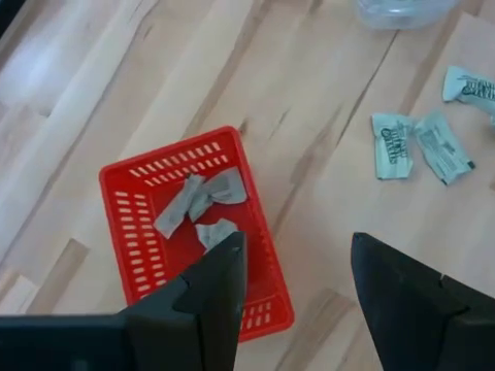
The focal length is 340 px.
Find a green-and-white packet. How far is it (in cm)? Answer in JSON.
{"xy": [451, 164], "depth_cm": 28.6}
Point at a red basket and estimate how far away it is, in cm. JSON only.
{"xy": [141, 180], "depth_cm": 28.6}
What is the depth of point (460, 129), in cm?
29.4
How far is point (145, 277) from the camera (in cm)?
26.4
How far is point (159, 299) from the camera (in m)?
0.064
